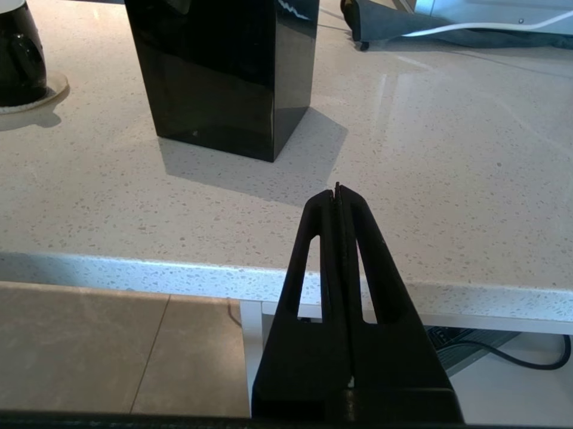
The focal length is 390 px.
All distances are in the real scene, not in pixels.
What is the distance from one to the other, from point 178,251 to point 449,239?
22.0 cm

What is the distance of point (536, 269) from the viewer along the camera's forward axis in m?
0.300

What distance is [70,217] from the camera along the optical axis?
1.044 feet

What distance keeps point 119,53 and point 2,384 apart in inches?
41.73

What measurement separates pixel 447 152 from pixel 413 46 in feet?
1.009

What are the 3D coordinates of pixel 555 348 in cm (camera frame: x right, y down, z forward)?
(84.9, 42.4, 117.0)

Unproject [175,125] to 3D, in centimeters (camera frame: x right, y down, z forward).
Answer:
(-10.9, -8.8, 38.6)

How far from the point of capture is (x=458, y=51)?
62.7 cm

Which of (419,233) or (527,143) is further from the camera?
(527,143)

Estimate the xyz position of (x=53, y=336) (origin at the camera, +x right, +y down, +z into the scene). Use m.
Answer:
(-0.707, 0.371, 1.202)

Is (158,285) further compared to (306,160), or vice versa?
(306,160)

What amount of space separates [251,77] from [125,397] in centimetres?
106.8

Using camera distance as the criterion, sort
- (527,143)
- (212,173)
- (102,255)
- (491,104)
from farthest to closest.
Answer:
1. (491,104)
2. (527,143)
3. (212,173)
4. (102,255)

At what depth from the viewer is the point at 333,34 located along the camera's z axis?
63.7 cm

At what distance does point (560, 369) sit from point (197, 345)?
42.80 inches

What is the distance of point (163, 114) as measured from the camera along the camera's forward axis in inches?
15.04

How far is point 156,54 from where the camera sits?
0.338 m

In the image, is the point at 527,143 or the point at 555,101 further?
the point at 555,101

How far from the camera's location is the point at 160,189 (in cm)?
34.7

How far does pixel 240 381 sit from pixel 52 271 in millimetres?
916

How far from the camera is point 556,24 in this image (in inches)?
25.11

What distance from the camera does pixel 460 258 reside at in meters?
0.306

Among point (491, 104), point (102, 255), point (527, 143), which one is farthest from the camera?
point (491, 104)
